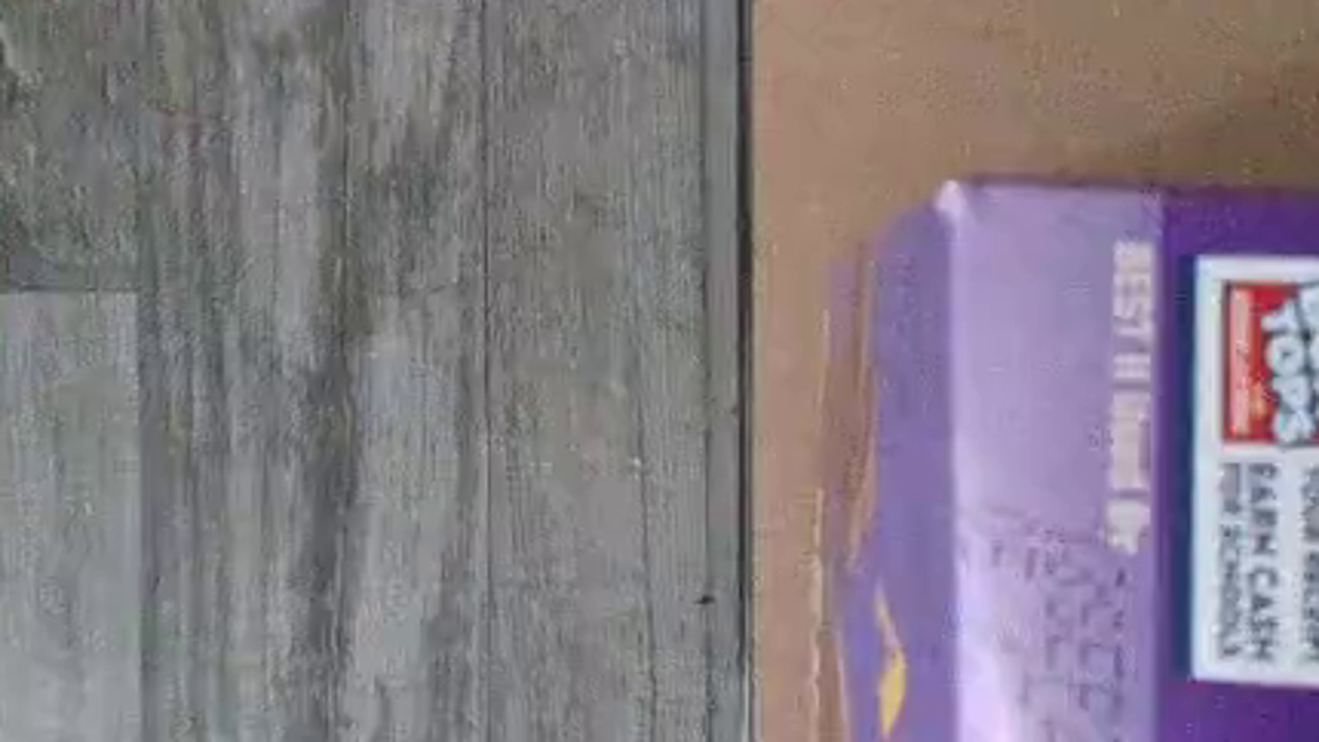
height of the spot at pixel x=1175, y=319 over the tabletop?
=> about 20.0cm
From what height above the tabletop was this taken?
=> about 32.4cm
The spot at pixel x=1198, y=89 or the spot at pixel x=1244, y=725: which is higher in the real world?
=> the spot at pixel x=1244, y=725
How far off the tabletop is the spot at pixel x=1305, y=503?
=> about 20.2cm
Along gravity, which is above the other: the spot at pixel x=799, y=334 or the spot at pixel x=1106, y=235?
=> the spot at pixel x=1106, y=235
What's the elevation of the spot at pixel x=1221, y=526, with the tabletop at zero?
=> about 20.1cm
